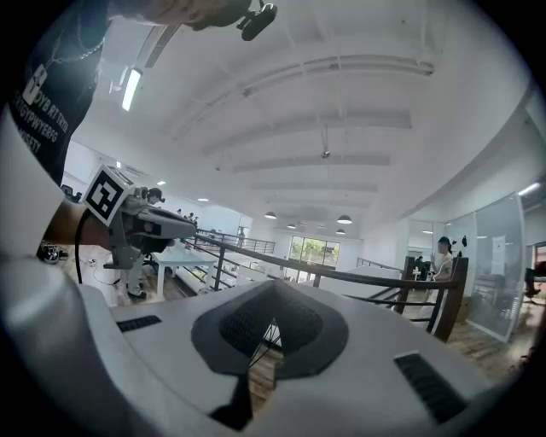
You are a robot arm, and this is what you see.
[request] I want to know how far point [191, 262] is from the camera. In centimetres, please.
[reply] 142.3
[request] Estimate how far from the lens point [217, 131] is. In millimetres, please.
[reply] 3105
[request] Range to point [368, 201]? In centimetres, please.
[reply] 514.4
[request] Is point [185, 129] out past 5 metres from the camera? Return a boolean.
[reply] False
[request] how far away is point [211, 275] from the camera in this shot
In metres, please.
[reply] 1.729
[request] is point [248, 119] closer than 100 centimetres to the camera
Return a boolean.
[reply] False
